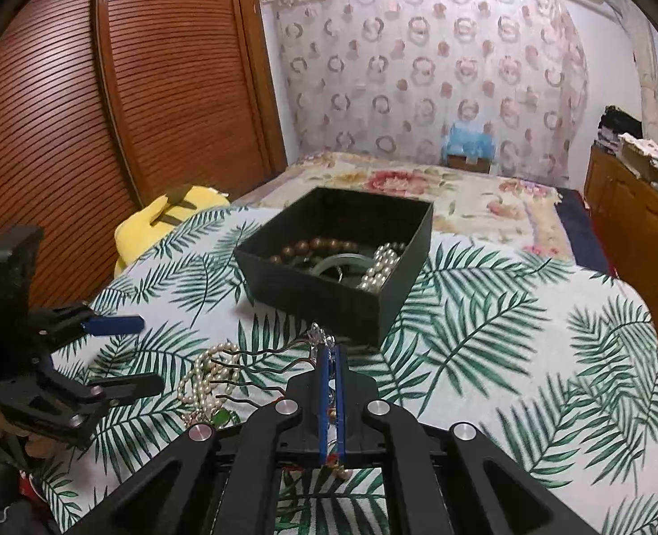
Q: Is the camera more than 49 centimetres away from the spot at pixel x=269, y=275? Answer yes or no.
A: no
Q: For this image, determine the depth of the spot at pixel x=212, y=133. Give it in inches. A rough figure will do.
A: about 39 inches
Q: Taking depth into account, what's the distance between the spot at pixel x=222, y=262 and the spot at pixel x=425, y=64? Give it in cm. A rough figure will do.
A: about 197 centimetres
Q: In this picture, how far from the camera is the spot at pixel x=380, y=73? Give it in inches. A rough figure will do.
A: about 63 inches
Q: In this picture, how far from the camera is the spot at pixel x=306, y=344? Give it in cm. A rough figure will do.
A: about 20 centimetres
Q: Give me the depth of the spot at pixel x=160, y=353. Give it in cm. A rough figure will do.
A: about 21 centimetres
